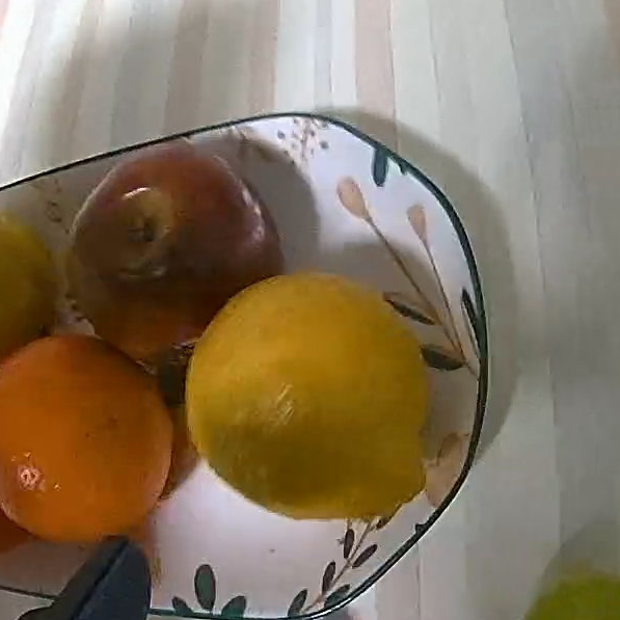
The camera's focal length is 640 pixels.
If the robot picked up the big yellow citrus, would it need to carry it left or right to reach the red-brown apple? Left
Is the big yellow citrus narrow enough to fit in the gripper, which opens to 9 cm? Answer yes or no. Yes
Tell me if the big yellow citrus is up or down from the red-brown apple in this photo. Down
